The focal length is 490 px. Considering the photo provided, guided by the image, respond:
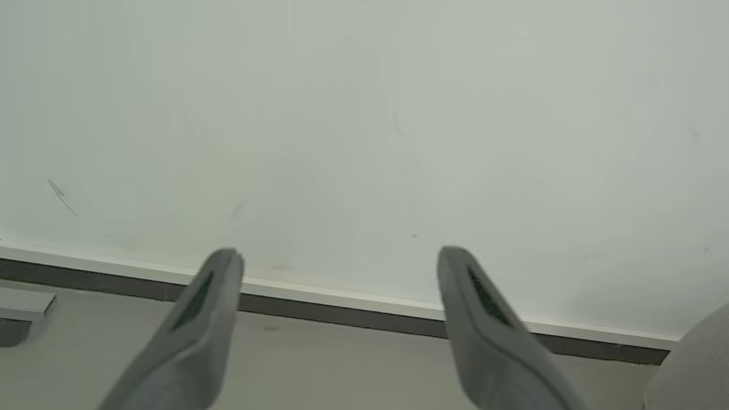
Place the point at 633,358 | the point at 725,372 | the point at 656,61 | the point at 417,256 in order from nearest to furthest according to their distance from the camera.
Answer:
1. the point at 725,372
2. the point at 656,61
3. the point at 417,256
4. the point at 633,358

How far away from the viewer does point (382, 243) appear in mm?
763

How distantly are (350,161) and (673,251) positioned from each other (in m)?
0.55

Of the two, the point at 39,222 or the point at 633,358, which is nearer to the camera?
the point at 39,222

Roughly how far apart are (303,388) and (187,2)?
54.5 centimetres

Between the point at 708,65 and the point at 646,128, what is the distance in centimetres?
10.5

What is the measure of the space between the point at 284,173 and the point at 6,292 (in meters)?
0.42

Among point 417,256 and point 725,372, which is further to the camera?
point 417,256

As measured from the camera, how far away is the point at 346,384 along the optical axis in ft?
2.37

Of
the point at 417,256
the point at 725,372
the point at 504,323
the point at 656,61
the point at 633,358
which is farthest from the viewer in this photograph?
the point at 633,358

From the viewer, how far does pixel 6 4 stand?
561mm

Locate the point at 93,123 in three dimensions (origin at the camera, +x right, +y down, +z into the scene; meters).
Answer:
(-0.369, -0.112, 0.637)

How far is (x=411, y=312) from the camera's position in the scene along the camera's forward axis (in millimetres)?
816

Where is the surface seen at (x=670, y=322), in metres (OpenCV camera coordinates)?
(0.546, 0.211, 0.884)

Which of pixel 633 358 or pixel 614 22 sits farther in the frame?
pixel 633 358

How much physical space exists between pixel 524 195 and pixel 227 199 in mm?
440

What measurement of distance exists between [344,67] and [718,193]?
1.965ft

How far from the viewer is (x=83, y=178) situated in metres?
0.67

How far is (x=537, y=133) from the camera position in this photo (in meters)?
0.69

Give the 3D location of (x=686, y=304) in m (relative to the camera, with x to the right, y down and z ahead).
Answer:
(0.563, 0.175, 0.868)

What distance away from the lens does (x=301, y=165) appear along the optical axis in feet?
2.27

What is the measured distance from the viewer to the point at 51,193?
0.68 m

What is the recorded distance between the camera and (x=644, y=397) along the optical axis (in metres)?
0.67
